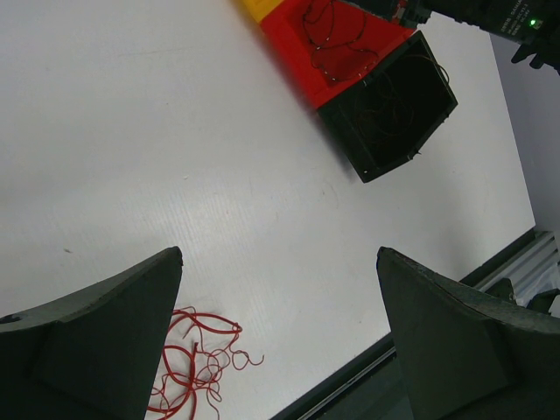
The black open-top plastic bin at pixel (x=350, y=131) sits 44.2 cm from the camera.
To be in line with the black open-top plastic bin at pixel (x=350, y=131), the fingertips should slide 8.9 cm to the right.
